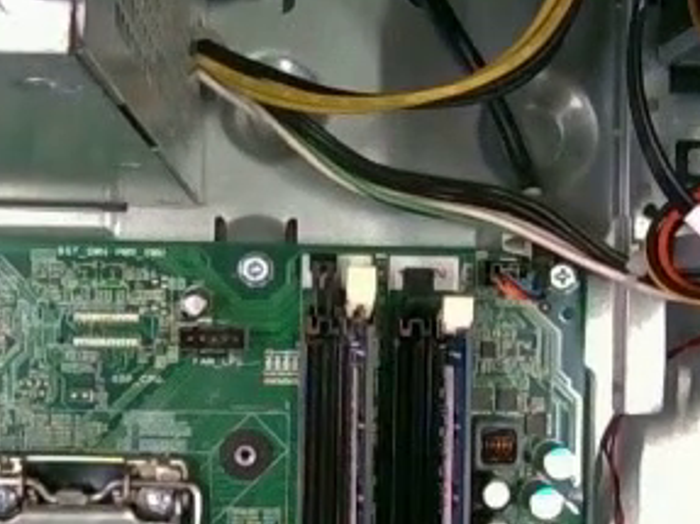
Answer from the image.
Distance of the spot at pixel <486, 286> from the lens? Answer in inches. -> Estimated at 9.1 inches.
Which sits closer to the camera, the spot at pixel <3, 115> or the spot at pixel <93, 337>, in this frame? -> The spot at pixel <3, 115> is nearer the lens.
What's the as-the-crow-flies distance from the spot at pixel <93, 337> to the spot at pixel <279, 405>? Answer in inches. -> That's roughly 1.8 inches.
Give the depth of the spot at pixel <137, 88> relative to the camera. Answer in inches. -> I'd say 4.8 inches.
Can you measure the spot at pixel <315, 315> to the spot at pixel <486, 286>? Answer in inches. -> Best guess: 1.6 inches.
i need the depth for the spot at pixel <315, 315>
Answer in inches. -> Roughly 8.7 inches from the viewpoint.
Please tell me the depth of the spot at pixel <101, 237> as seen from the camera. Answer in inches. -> I'd estimate 8.9 inches.
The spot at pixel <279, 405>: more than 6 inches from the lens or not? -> Yes
